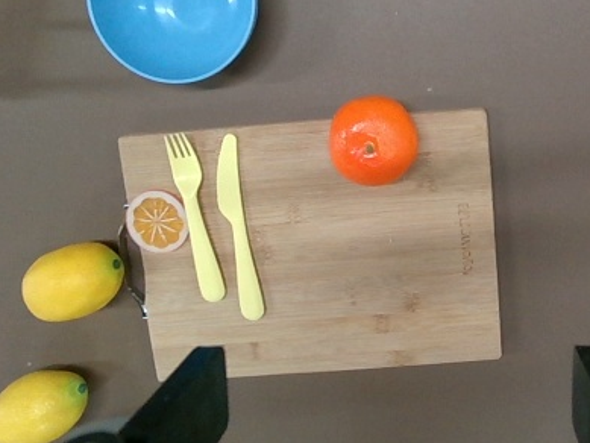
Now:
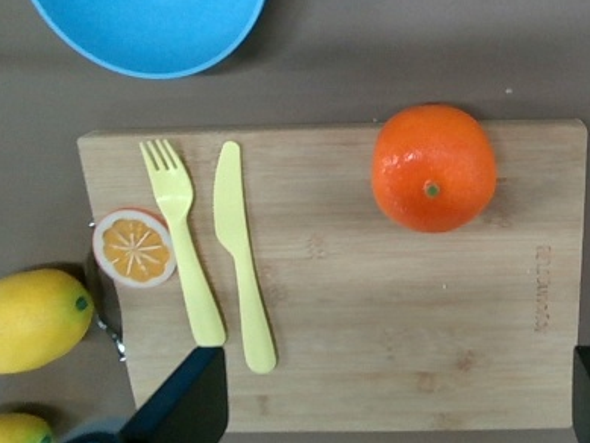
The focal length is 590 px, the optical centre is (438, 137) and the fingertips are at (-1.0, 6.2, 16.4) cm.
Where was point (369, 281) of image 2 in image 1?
[334, 239]
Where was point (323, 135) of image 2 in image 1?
[296, 126]
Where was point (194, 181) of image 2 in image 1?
[203, 166]
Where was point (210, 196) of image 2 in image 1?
[214, 177]
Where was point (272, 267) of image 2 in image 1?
[260, 232]
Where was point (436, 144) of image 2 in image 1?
[372, 117]
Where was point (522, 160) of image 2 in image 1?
[441, 137]
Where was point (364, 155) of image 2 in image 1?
[326, 139]
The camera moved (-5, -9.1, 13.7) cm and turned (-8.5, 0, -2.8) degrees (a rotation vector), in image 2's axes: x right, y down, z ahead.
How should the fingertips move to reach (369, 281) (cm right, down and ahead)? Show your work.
In image 1: (334, 239)
Lens distortion: small
Without the rotation = (334, 239) rotated by (8.5, 0, 2.8) degrees = (333, 145)
Shift in y = 145 − 281 = -136 px
Pixels from centre = 145 − 137 = 8 px
Depth = (focal length × move down − pixels from centre × move ahead) ÷ shift = (590 × (-9.1) − 8 × 13.7) ÷ (-136) = (-5369 − 109.6) ÷ (-136) = -5478.6 ÷ (-136) = 40.3 cm
Right of the camera = (x − centre x) × depth ÷ focal length = (369 − 438) × 40.3 ÷ 590 = -4.7 cm
Down from the camera = (y − centre y) × depth ÷ focal length = (281 − 137) × 40.3 ÷ 590 = 9.8 cm
From the fingertips = (right, down, depth) − fingertips = (-4.7, 9.8, 40.3) − (-1.0, 6.2, 16.4) = (-3.7, 3.6, 23.9) cm
Between the fingers? no
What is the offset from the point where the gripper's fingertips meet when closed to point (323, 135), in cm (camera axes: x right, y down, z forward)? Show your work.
In image 1: (296, 126)
Lens distortion: small
Without the rotation = (296, 126) rotated by (8.5, 0, 2.8) degrees = (297, 30)
Shift in y = 30 − 135 = -105 px
Pixels from centre = 30 − 137 = -107 px
Depth = (focal length × move down − pixels from centre × move ahead) ÷ shift = (590 × (-9.1) − (-107) × 13.7) ÷ (-105) = (-5369 − (-1465.9)) ÷ (-105) = -3903.1 ÷ (-105) = 37.2 cm
Right of the camera = (x − centre x) × depth ÷ focal length = (323 − 438) × 37.2 ÷ 590 = -7.3 cm
Down from the camera = (y − centre y) × depth ÷ focal length = (135 − 137) × 37.2 ÷ 590 = -0.1 cm
From the fingertips = (right, down, depth) − fingertips = (-7.3, -0.1, 37.2) − (-1.0, 6.2, 16.4) = (-6.3, -6.3, 20.8) cm
Between the fingers? no
